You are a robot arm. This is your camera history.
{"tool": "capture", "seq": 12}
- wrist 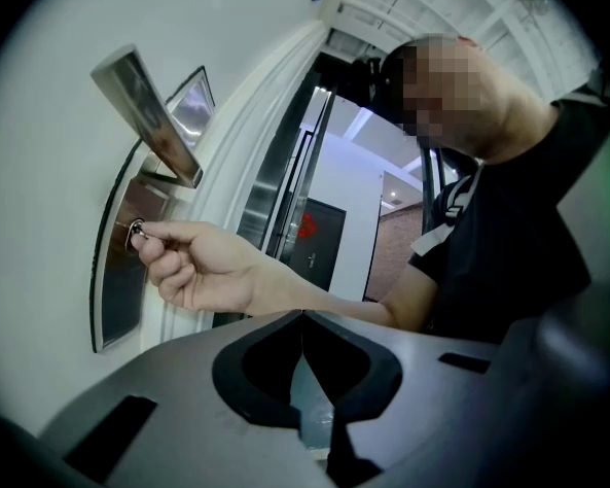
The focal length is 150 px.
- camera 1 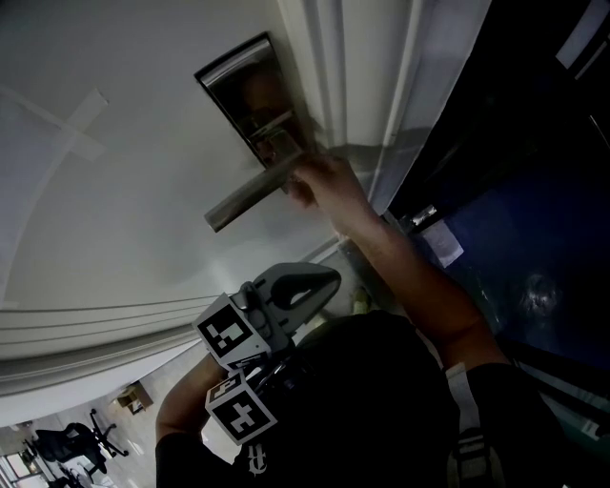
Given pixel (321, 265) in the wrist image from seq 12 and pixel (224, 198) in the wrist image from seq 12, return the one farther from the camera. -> Pixel (321, 265) in the wrist image from seq 12
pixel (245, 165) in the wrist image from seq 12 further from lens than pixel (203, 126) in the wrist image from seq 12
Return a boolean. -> True
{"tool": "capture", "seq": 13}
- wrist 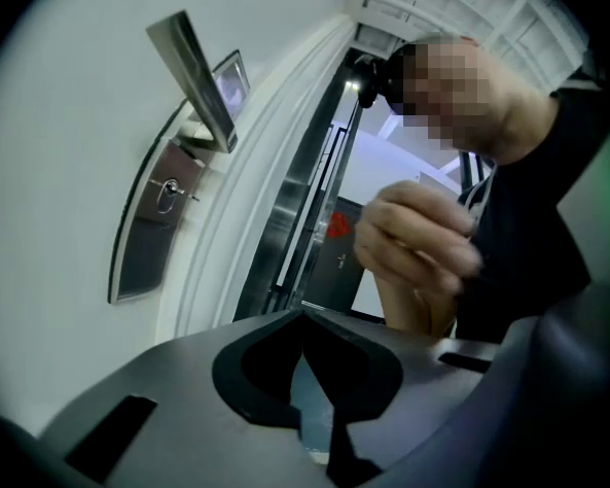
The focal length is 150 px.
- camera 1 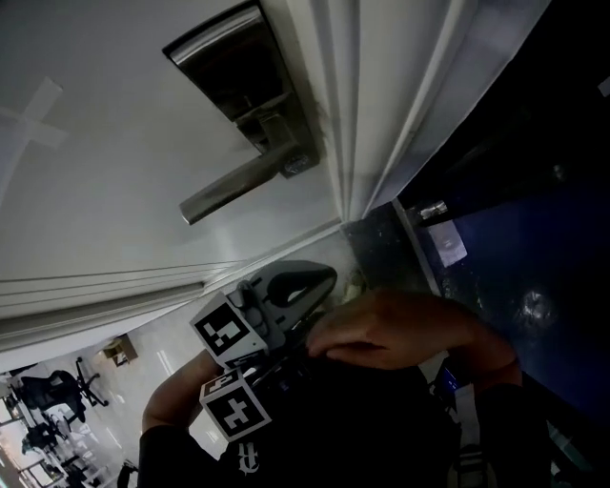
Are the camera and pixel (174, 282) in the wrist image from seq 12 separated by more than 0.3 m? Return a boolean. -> False
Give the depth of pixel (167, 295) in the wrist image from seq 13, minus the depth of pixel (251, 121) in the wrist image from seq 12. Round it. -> -0.09 m
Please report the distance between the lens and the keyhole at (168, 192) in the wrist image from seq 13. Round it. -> Around 0.12 m
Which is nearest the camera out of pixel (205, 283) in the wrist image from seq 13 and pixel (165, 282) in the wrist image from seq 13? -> Pixel (165, 282) in the wrist image from seq 13
